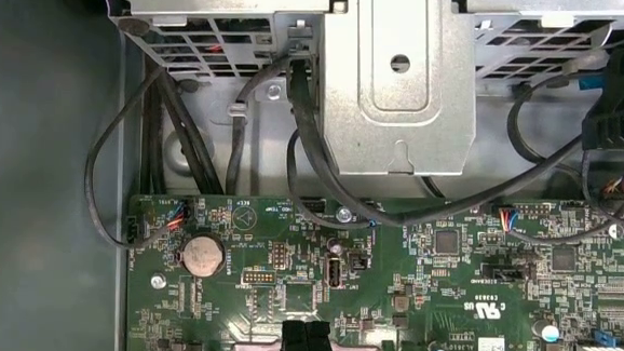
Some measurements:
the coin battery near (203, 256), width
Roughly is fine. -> 23 mm
